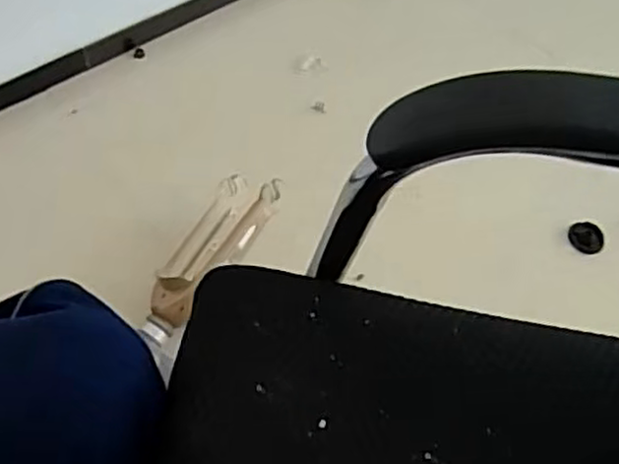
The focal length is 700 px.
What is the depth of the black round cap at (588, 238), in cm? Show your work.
Edge pixels: (567, 238), (604, 238)
Actual size ~ 5.8 cm
Size in the image = 604 - 567 = 37 px
Distance = focal length * actual size / size in the image = 700 * 5.8 / 37 = 109.7 cm
